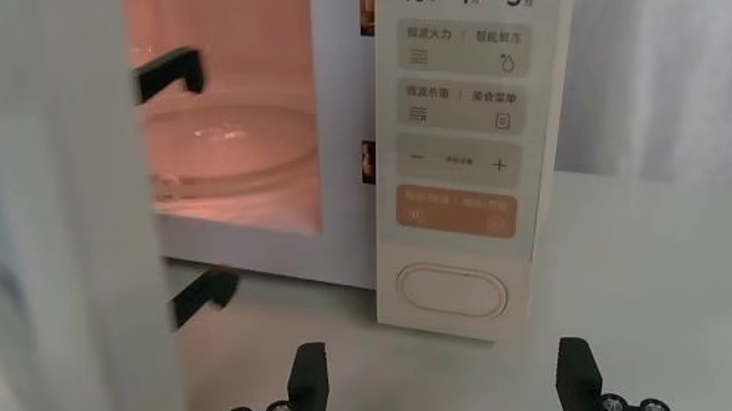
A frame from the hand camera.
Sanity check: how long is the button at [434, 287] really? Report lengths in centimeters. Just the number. 5.7
